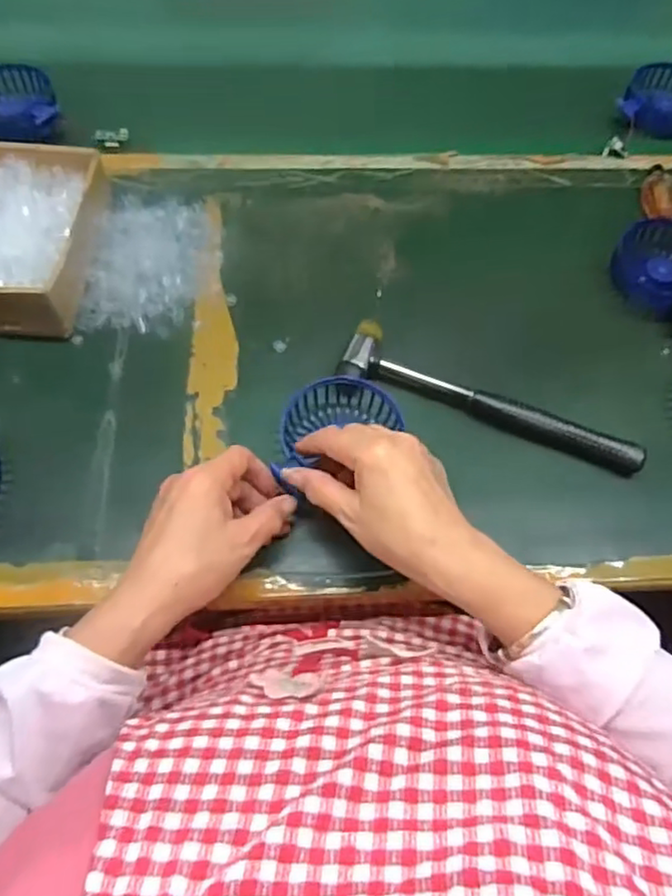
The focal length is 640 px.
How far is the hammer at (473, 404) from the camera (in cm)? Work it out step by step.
Edges: (348, 344), (644, 451)
Actual span across the line of sight ≈ 25.1 cm
Apparent span = √((644 − 348)² + (451 − 344)²) = 315 px
Distance from the camera = focal length × actual span / apparent span = 640 × 25.1 / 315 = 51.0 cm
